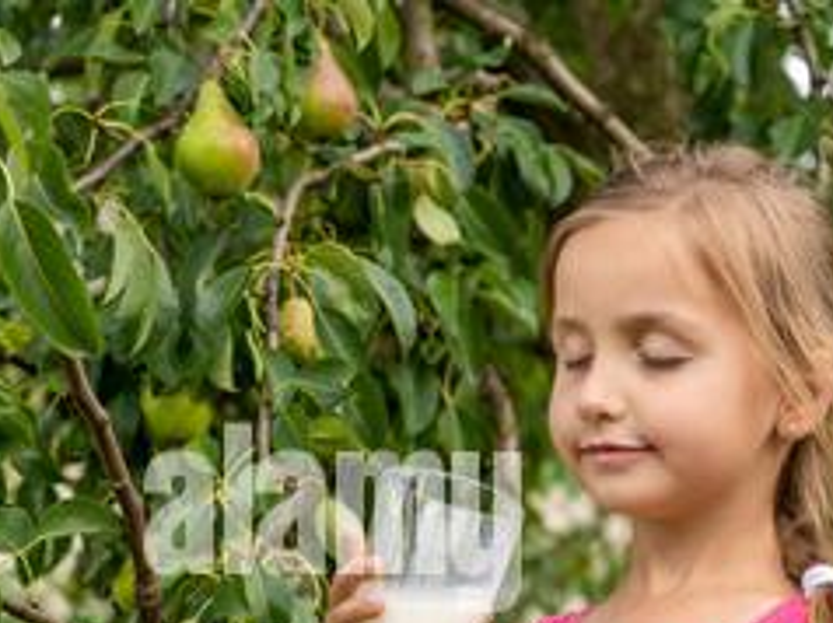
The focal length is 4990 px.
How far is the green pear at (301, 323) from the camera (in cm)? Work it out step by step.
Opposite edges: (293, 295), (304, 360)
True span ≈ 3.7 cm
Apparent span = sqrt((304 - 293)^2 + (360 - 295)^2) = 66 px
Distance from the camera = focal length * true span / apparent span = 4990 * 3.7 / 66 = 279.7 cm
